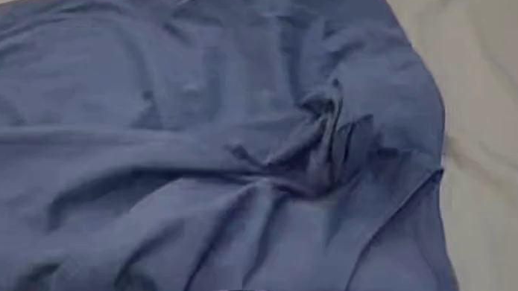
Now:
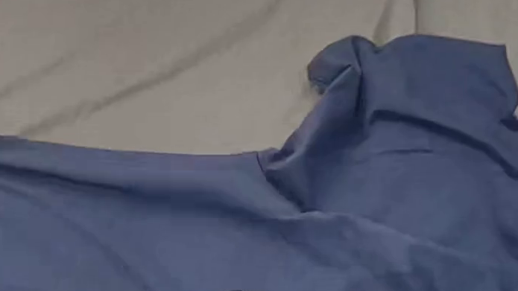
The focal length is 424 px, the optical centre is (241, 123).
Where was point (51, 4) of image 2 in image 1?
out of view
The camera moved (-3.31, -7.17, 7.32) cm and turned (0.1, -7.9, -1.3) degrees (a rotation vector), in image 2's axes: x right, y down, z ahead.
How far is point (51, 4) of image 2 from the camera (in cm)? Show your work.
In image 1: out of view, so can't triangulate
Estimated depth ≈ 51.5 cm
